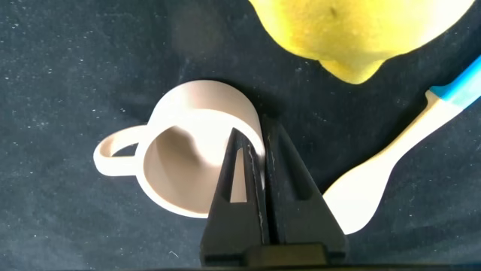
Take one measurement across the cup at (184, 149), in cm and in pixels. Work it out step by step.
True size ≈ 6.5 cm
Endpoints: (143, 189), (242, 94)
Size in the image = sqrt((242 - 143)^2 + (189 - 94)^2) = 137 px
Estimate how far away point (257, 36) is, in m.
0.106
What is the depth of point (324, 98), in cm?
12.2
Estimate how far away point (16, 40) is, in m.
0.107
